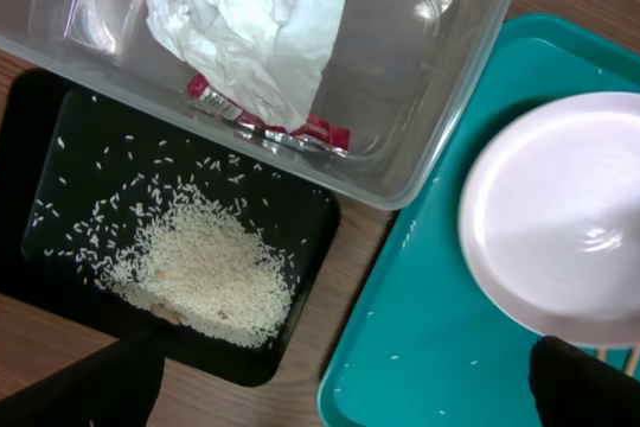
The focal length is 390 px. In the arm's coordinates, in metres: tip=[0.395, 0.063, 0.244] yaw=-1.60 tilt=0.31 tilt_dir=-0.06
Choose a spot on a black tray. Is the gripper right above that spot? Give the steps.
Black tray: at (40, 280)
Going straight down, the gripper lands at: (345, 212)
Error right in the picture ≈ -0.277 m
Error up in the picture ≈ -0.063 m
Picture right, in the arm's axes = (cos(yaw), sin(yaw)) = (cos(-1.60), sin(-1.60)) = (-0.029, -1.000)
Picture up, in the arm's axes = (-sin(yaw), cos(yaw)) = (1.000, -0.029)
Move = error right × picture right + error up × picture up = -0.277 × (-0.029, -1.000) + (-0.063) × (1.000, -0.029) = (-0.055, 0.279) m
New position = tip + move = (0.395, 0.063) + (-0.055, 0.279) = (0.340, 0.342) m
Length of the move = √((-0.055)² + 0.279²) = 0.284 m
Lined up (within 0.02 m)? 0.284 ≥ 0.02, so no
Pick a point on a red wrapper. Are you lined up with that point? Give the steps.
Red wrapper: at (317, 132)
Going straight down, the gripper lands at: (345, 212)
Error right in the picture ≈ -0.022 m
Error up in the picture ≈ 0.066 m
Picture right, in the arm's axes = (cos(yaw), sin(yaw)) = (cos(-1.60), sin(-1.60)) = (-0.029, -1.000)
Picture up, in the arm's axes = (-sin(yaw), cos(yaw)) = (1.000, -0.029)
Move = error right × picture right + error up × picture up = -0.022 × (-0.029, -1.000) + 0.066 × (1.000, -0.029) = (0.067, 0.020) m
New position = tip + move = (0.395, 0.063) + (0.067, 0.020) = (0.462, 0.083) m
Length of the move = √(0.067² + 0.020²) = 0.070 m
Lined up (within 0.02 m)? 0.070 ≥ 0.02, so no
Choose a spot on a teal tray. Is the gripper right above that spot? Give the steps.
Teal tray: at (430, 363)
Going straight down, the gripper lands at: (345, 212)
Error right in the picture ≈ 0.081 m
Error up in the picture ≈ -0.144 m
Picture right, in the arm's axes = (cos(yaw), sin(yaw)) = (cos(-1.60), sin(-1.60)) = (-0.029, -1.000)
Picture up, in the arm's axes = (-sin(yaw), cos(yaw)) = (1.000, -0.029)
Move = error right × picture right + error up × picture up = 0.081 × (-0.029, -1.000) + (-0.144) × (1.000, -0.029) = (-0.146, -0.077) m
New position = tip + move = (0.395, 0.063) + (-0.146, -0.077) = (0.249, -0.014) m
Length of the move = √((-0.146)² + (-0.077)²) = 0.165 m
Lined up (within 0.02 m)? 0.165 ≥ 0.02, so no
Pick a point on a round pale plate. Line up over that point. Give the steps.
Round pale plate: at (593, 217)
Going straight down, the gripper lands at: (345, 212)
Error right in the picture ≈ 0.216 m
Error up in the picture ≈ -0.003 m
Picture right, in the arm's axes = (cos(yaw), sin(yaw)) = (cos(-1.60), sin(-1.60)) = (-0.029, -1.000)
Picture up, in the arm's axes = (-sin(yaw), cos(yaw)) = (1.000, -0.029)
Move = error right × picture right + error up × picture up = 0.216 × (-0.029, -1.000) + (-0.003) × (1.000, -0.029) = (-0.009, -0.216) m
New position = tip + move = (0.395, 0.063) + (-0.009, -0.216) = (0.386, -0.153) m
Length of the move = √((-0.009)² + (-0.216)²) = 0.216 m
Lined up before moving (within 0.02 m)? 0.216 ≥ 0.02, so no
